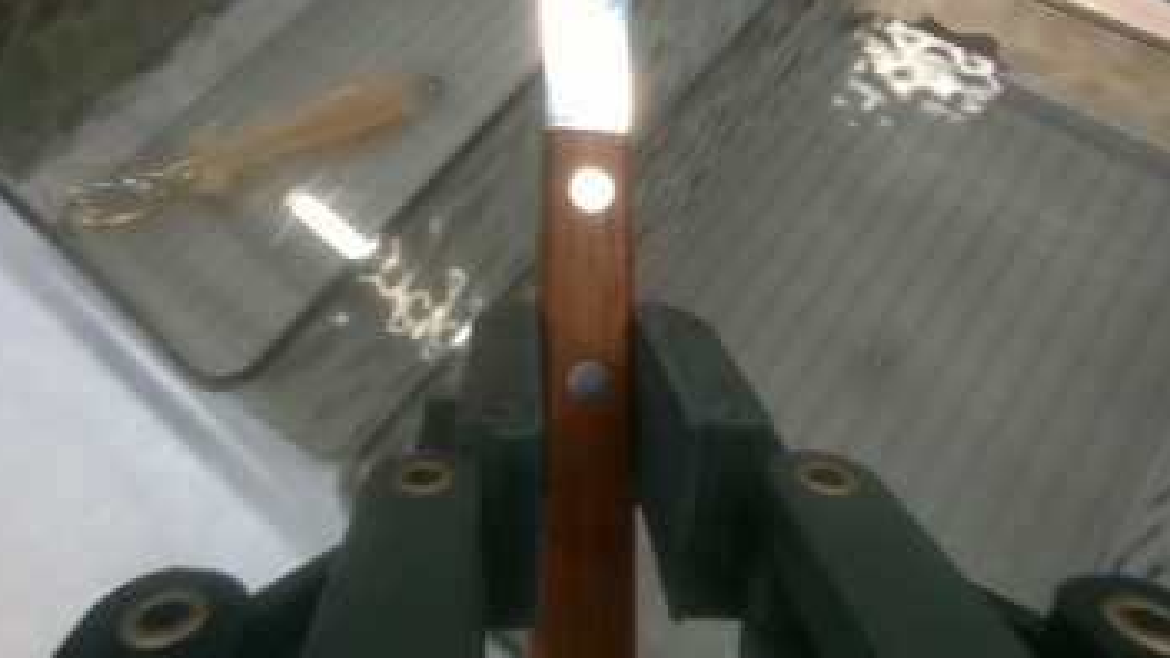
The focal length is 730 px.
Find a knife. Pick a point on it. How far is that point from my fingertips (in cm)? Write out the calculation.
Where the fingertips would meet: pixel (578, 354), depth ≈ 11.2 cm
Knife: pixel (583, 636), depth ≈ 8.3 cm
Forward = object depth - fingertip depth = 8.3 - 11.2 = -2.9 cm
Right of the fingertips ≈ -0.2 cm
Down from the fingertips ≈ 3.1 cm
Straight-line distance = √(forward² + right² + down²) = √((-2.9)² + (-0.2)² + 3.1²) = 4.2 cm
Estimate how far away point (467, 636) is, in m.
0.05
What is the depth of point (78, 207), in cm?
26.2
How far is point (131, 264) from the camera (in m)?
0.25
